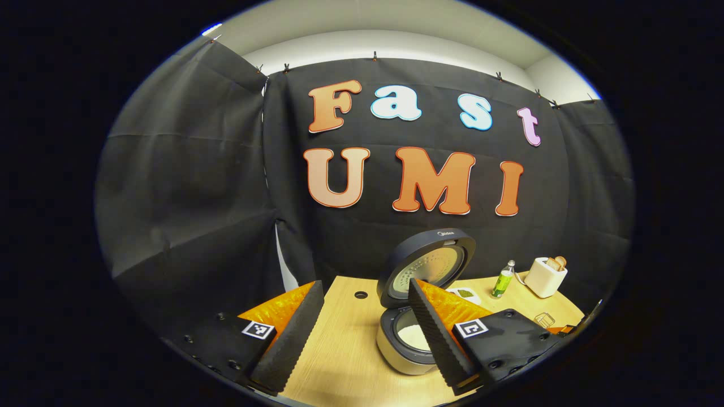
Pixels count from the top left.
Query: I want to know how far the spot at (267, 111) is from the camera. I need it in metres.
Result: 0.797 metres.
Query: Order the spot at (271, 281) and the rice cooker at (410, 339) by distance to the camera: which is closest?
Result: The rice cooker at (410, 339).
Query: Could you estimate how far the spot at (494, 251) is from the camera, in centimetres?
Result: 74.7 centimetres.
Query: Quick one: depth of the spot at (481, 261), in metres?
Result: 0.768 metres.
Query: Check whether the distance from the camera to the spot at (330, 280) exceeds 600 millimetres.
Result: Yes.
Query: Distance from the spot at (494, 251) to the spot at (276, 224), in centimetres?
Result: 122.0 centimetres.
